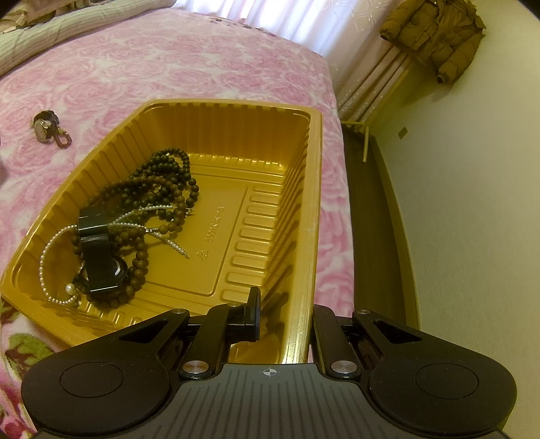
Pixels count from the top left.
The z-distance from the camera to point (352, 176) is 61.3 inches.
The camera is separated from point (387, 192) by 62.7 inches.
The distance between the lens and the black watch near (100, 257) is 5.8 inches.
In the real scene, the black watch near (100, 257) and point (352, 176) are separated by 62.9 inches, point to point.
